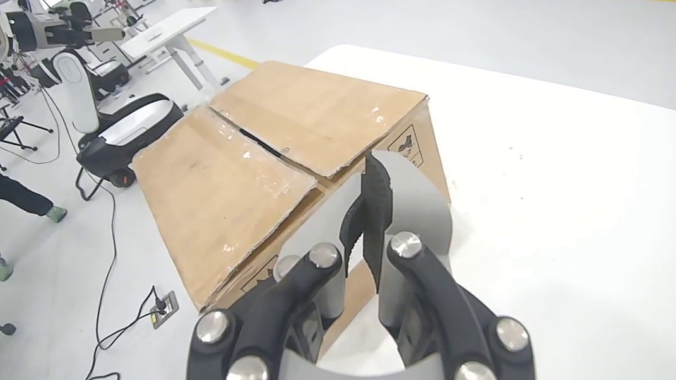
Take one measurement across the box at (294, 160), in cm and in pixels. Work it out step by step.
Physical span ≈ 26.2 cm
Edge pixels: (158, 227), (426, 96)
Span in the image = √((426 − 158)² + (227 − 96)²) = 298 px
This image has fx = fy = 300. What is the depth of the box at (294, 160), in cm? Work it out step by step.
Distance = focal length × physical span ÷ span in the image = 300 × 26.2 ÷ 298 = 26.4 cm
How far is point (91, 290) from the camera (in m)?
1.421
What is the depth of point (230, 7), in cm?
458.9
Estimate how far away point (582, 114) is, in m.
0.391
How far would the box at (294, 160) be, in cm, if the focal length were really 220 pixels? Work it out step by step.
Distance = focal length × physical span ÷ span in the image = 220 × 26.2 ÷ 298 = 19.3 cm
